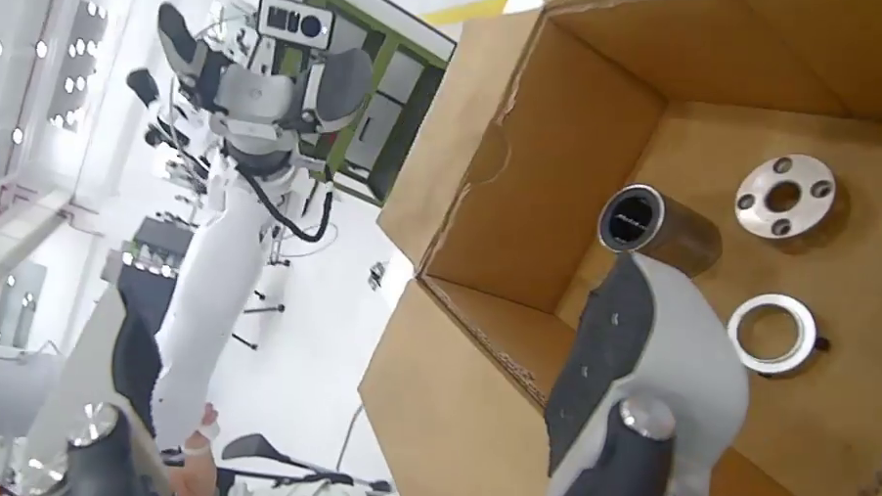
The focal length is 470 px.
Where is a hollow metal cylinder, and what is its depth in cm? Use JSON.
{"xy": [642, 221], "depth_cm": 33.4}
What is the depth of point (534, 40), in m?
0.36
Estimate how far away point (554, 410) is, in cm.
9.6
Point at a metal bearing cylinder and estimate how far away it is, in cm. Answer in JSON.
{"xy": [785, 196], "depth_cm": 29.7}
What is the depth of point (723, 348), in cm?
7.7
